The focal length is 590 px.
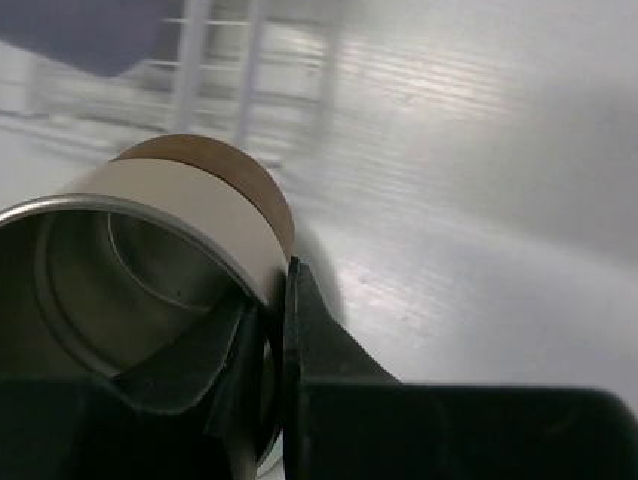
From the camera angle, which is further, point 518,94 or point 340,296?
point 340,296

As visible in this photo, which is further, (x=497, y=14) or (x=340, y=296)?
(x=340, y=296)

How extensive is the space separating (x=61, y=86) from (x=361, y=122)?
0.815 ft

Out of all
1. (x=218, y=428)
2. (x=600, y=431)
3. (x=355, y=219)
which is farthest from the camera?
(x=355, y=219)

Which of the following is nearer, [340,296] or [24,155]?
[340,296]

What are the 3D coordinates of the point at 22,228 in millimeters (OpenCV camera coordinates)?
(-70, -3, 135)

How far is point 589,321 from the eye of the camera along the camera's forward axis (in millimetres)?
297

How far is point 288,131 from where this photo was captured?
358mm

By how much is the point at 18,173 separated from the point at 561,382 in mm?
420

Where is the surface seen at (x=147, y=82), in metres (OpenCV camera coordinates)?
(-0.121, -0.111, 0.399)

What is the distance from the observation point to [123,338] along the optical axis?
0.171 meters

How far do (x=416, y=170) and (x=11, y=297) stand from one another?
0.762 feet

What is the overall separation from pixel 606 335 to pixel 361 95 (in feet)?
0.590

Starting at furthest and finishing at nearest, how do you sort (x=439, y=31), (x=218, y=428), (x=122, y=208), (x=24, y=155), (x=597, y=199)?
(x=24, y=155), (x=439, y=31), (x=597, y=199), (x=122, y=208), (x=218, y=428)

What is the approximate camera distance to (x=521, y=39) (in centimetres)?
29.8

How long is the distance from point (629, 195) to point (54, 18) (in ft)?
1.000

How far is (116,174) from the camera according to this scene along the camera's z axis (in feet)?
0.413

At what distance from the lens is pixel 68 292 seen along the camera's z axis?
16.0 cm

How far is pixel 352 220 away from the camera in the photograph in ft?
1.133

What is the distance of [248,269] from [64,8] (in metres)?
0.247

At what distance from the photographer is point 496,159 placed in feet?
1.012

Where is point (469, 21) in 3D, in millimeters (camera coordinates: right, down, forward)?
(80, -117, 307)

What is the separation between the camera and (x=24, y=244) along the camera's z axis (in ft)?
0.459
